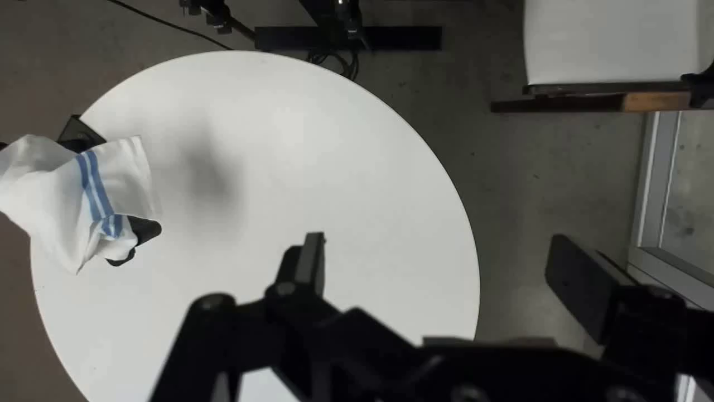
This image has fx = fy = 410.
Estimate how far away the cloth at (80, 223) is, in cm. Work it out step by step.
Real span ≈ 15.8 cm
Opposite edges: (80, 152), (80, 269)
Span in pixels = 269 − 152 = 117 px
Distance = focal length × real span / span in pixels = 410 × 15.8 / 117 = 55.4 cm
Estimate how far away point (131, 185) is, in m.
0.562
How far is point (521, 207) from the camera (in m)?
1.412
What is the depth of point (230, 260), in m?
0.786
